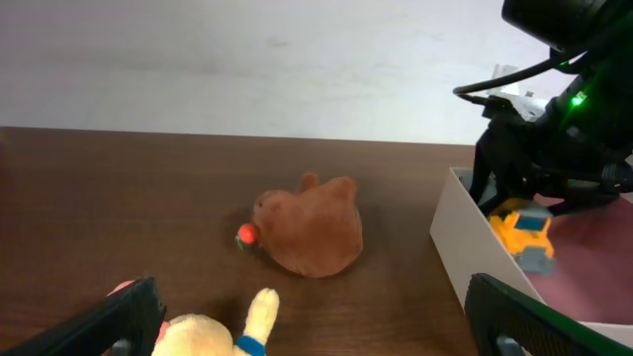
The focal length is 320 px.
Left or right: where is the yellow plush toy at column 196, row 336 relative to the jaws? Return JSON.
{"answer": "left"}
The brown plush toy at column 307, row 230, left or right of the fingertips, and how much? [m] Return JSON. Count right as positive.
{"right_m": -0.009}
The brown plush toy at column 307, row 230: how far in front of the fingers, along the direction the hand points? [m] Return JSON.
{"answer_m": 0.175}
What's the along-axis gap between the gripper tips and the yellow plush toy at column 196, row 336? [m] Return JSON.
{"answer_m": 0.064}
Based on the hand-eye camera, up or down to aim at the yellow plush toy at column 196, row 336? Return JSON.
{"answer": "down"}
